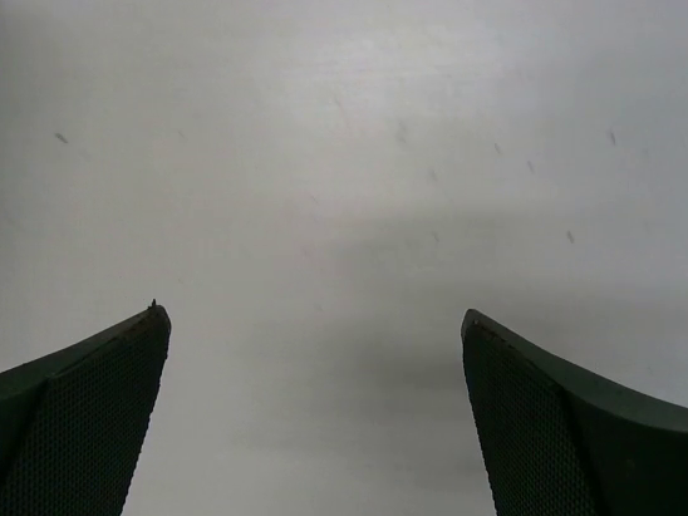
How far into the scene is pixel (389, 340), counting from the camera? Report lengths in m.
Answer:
0.258
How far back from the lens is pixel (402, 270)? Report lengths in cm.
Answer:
25.1
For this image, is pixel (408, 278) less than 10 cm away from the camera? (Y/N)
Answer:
N.
